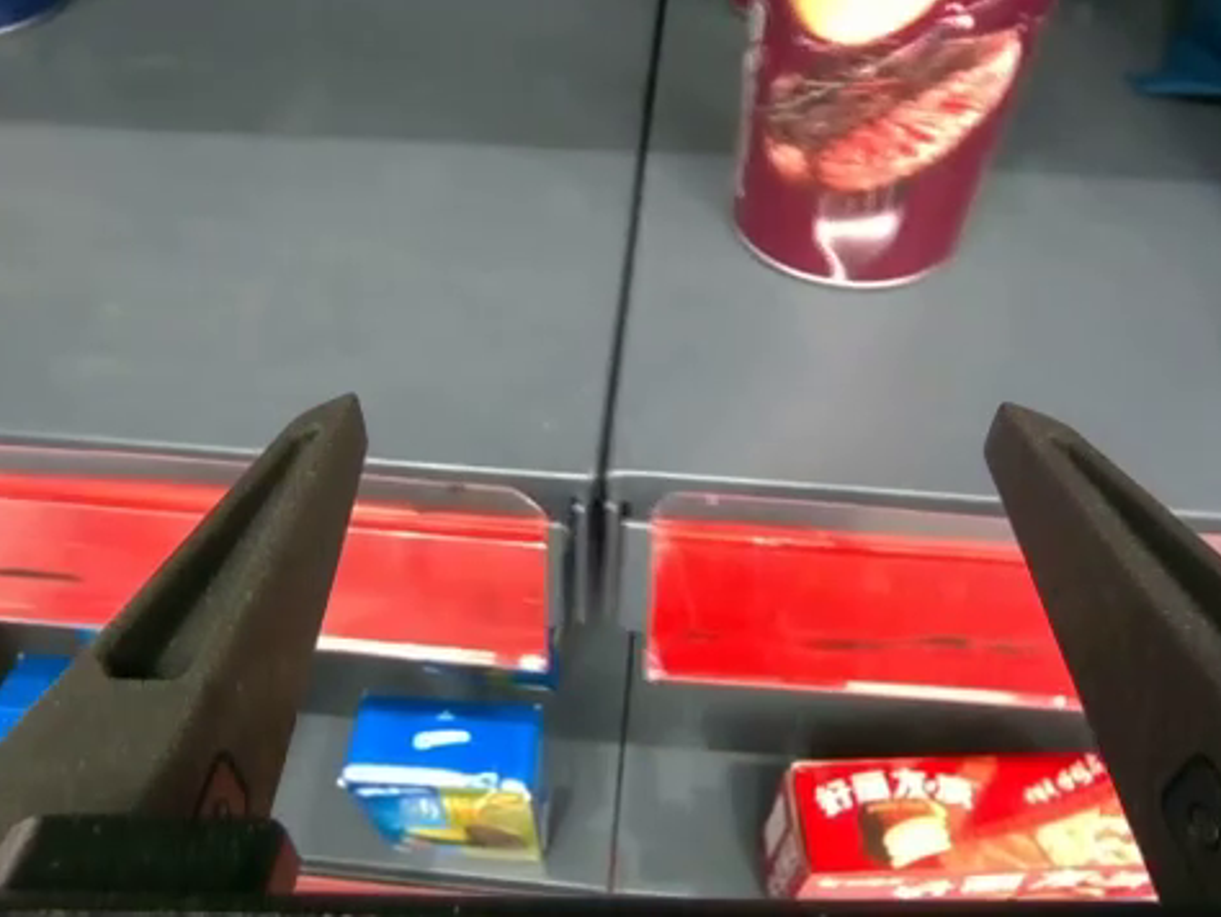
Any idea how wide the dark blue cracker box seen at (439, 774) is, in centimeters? It measures about 11.1 centimeters.
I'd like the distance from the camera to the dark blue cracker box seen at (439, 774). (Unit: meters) I'd estimate 0.465 meters.
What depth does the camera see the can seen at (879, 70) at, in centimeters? The depth is 18.3 centimeters.
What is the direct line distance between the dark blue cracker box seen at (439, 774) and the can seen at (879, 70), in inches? ~16.4 inches
